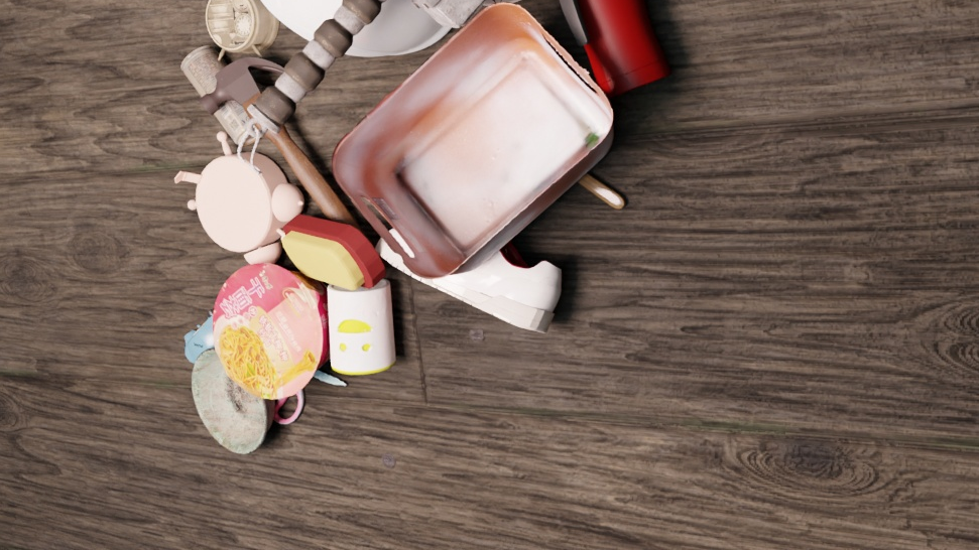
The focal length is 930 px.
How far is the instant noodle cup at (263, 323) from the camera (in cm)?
123.0
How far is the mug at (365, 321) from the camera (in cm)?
117.6
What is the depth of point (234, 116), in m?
1.17
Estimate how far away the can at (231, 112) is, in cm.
123.3
